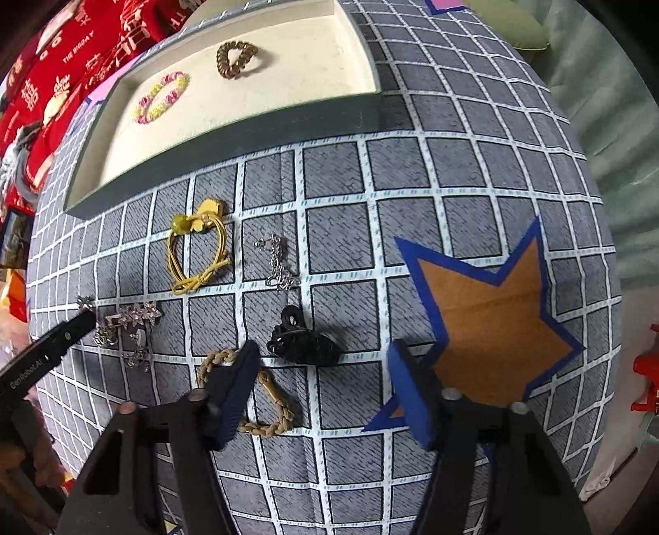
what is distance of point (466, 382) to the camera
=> 4.5 inches
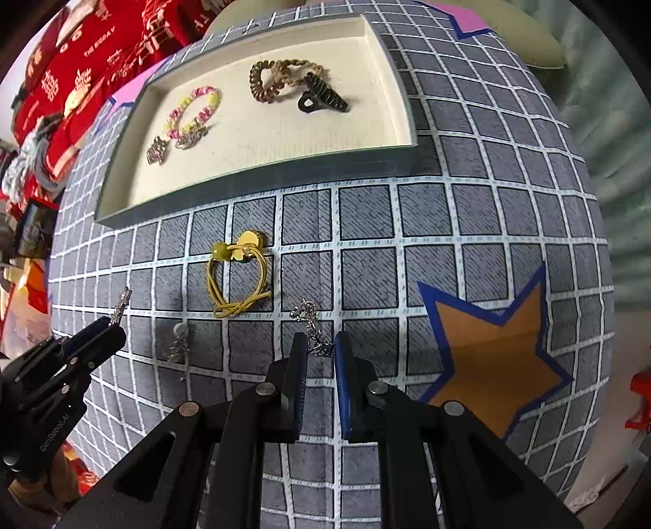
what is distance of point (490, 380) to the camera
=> 4.9 inches
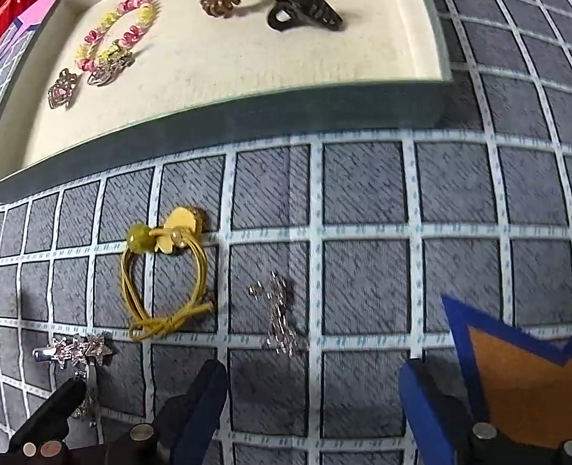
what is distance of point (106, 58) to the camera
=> 7.0 inches
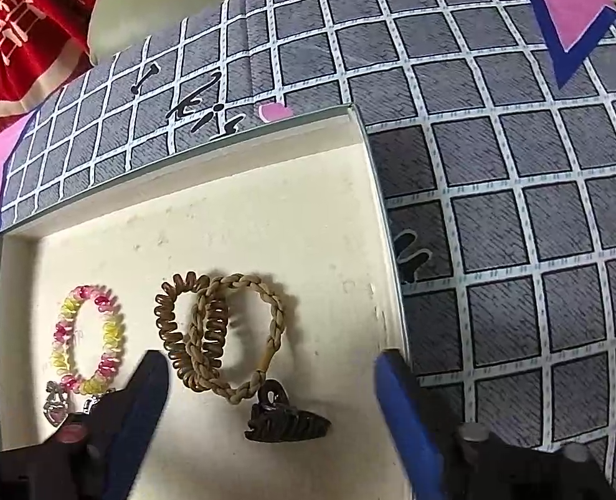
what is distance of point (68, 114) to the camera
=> 11.5 inches
